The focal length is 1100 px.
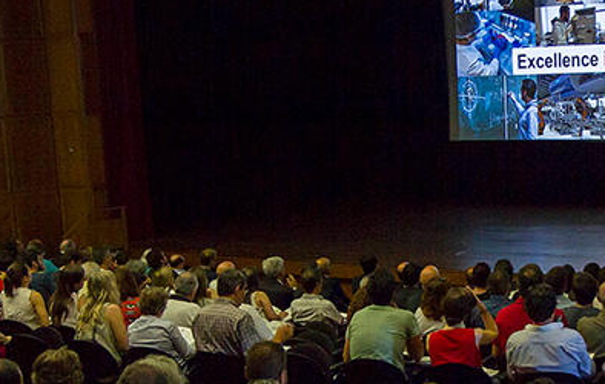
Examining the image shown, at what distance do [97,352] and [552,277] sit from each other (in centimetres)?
328

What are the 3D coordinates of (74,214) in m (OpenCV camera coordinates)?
(-3.25, 0.32, 15.58)

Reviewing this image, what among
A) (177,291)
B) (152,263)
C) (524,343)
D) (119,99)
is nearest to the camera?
(524,343)

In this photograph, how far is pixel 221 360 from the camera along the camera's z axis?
6672 mm

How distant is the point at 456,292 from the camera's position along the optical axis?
6415 millimetres

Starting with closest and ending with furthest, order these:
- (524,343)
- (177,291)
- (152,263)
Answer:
1. (524,343)
2. (177,291)
3. (152,263)

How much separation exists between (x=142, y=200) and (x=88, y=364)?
28.5ft

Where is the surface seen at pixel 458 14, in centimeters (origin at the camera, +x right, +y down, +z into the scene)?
(222, -252, 1581)

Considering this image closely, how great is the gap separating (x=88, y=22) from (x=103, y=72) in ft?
2.42

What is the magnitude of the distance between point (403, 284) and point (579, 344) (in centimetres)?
263

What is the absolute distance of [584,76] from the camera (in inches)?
584

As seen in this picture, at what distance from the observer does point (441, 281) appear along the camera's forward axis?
7.10m

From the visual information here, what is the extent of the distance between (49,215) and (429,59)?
6302mm

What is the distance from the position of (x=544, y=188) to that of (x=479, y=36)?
2.68 metres

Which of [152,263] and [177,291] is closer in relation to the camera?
[177,291]

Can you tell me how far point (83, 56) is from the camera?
15.3 meters

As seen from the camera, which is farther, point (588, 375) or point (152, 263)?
point (152, 263)

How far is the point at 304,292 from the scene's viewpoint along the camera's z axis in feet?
26.2

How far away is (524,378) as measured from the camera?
591 cm

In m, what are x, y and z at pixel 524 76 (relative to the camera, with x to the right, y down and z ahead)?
(3.07, -1.60, 15.33)

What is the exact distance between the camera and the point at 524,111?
51.0 feet

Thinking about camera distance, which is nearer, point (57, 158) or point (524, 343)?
point (524, 343)

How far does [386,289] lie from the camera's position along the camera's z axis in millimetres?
6696
